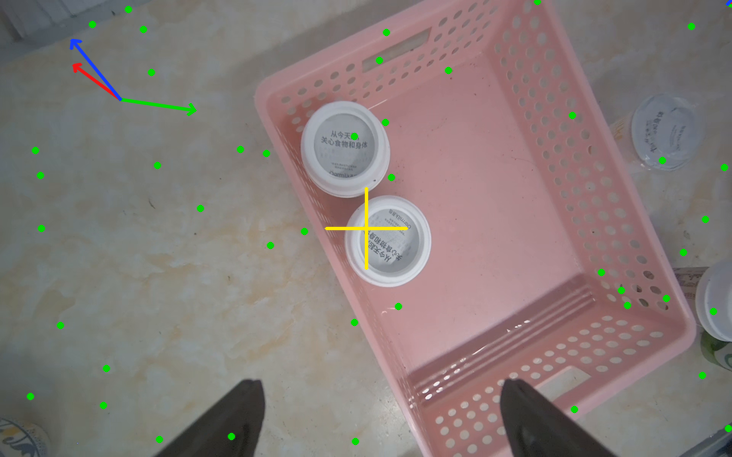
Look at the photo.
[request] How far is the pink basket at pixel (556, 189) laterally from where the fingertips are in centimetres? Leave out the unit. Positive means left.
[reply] -19.4
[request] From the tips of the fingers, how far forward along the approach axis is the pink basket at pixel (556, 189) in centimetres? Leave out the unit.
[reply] 20.5
